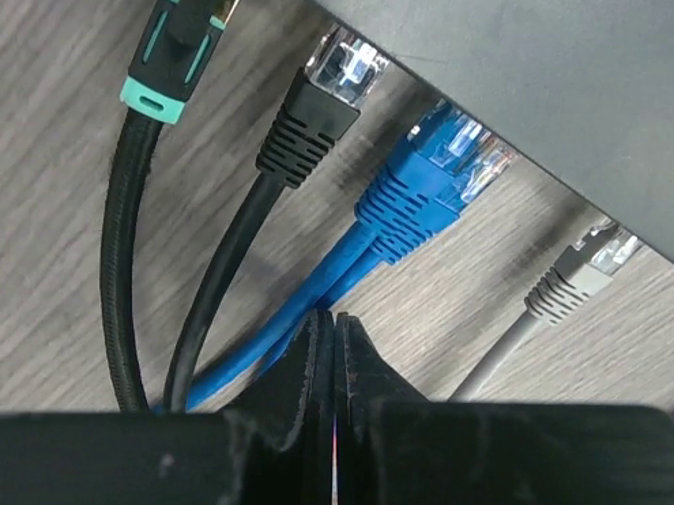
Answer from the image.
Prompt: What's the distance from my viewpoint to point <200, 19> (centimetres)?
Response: Maybe 9 cm.

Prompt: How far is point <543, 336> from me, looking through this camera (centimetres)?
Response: Approximately 18 cm.

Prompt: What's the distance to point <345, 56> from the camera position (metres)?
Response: I'd say 0.10 m.

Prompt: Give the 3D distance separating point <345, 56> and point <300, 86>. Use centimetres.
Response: Approximately 1 cm.

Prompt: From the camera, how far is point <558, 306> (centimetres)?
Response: Maybe 15 cm.

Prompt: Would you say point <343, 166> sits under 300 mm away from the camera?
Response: yes

